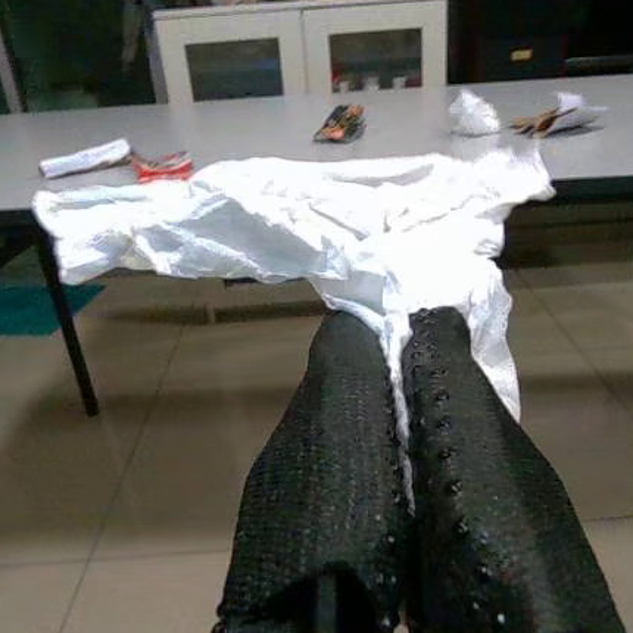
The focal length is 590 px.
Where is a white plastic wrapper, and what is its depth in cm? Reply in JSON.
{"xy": [473, 117], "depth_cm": 74.7}
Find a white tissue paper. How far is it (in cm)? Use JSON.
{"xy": [392, 237], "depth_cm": 11.5}
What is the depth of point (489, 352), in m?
0.111
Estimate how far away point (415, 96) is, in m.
1.027
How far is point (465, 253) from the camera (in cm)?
11.3
